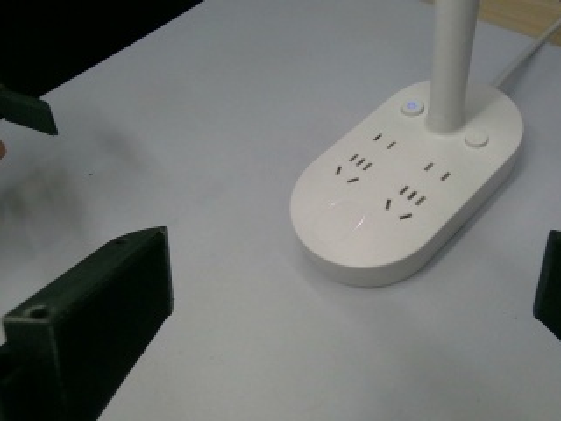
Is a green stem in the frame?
no

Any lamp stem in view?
yes

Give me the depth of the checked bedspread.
I can't spot any checked bedspread.

